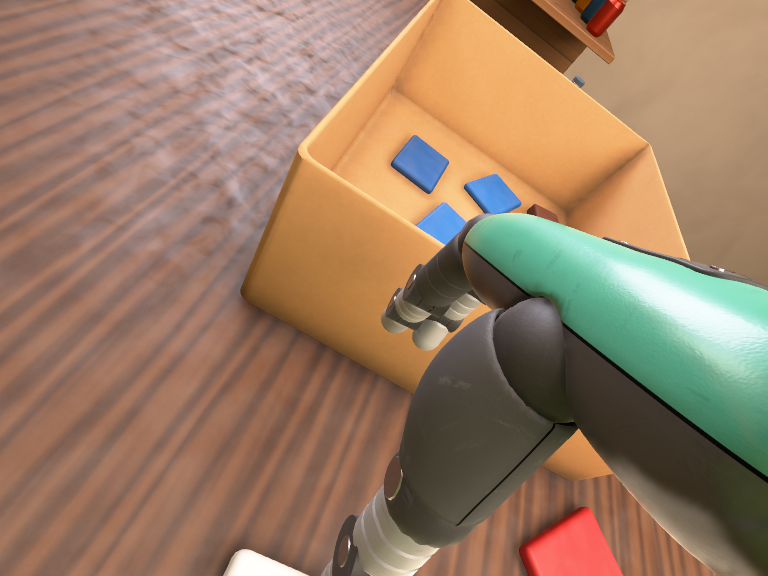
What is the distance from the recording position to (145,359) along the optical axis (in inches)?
13.66

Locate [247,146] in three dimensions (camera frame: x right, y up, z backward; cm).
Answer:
(-18.1, 18.7, -53.5)

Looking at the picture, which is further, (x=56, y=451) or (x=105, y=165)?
(x=105, y=165)

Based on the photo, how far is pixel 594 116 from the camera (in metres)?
0.726

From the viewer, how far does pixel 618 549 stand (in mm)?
482

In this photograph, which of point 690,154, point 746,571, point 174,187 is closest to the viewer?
point 746,571

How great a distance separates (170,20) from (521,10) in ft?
4.826

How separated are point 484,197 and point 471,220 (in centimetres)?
59.3

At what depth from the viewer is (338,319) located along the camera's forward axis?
15.41 inches

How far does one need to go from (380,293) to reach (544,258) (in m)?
0.247

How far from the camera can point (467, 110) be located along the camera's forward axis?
2.560ft

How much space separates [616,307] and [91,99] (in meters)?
0.576

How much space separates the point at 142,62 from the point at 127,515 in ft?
1.730

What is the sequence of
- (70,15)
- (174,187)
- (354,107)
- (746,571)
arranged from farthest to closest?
(70,15) → (174,187) → (354,107) → (746,571)

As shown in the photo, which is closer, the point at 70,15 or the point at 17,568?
the point at 17,568

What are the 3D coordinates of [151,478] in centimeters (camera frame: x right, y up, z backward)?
(-17.6, -14.5, -30.7)

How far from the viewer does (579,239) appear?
10.4 centimetres

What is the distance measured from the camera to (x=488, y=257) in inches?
5.03

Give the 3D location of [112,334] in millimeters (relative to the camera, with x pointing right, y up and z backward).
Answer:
(-231, -40, -345)

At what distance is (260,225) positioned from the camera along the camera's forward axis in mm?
478

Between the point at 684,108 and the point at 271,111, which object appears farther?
the point at 684,108

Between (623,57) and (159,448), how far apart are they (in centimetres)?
261.0

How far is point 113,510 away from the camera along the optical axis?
0.943 feet
